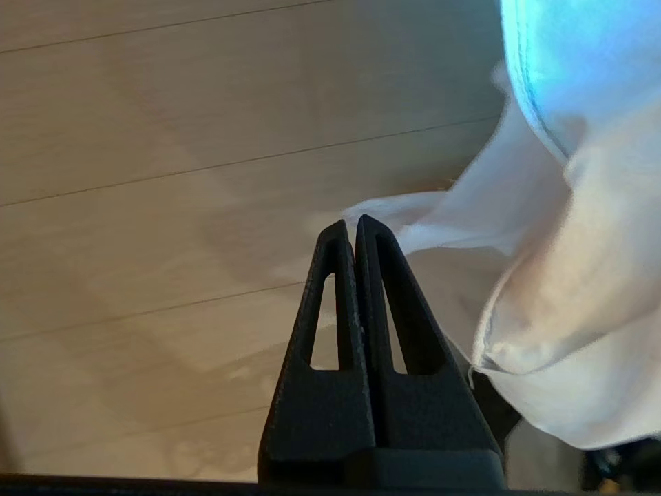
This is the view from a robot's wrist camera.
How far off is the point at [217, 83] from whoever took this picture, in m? 0.663 m.
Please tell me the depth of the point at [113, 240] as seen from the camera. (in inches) 26.8 in.
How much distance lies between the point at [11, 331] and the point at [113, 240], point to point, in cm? 21.7 cm.
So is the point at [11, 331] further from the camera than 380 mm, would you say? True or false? True.
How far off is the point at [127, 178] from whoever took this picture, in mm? 659 mm.
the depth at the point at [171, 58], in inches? 25.4 in.
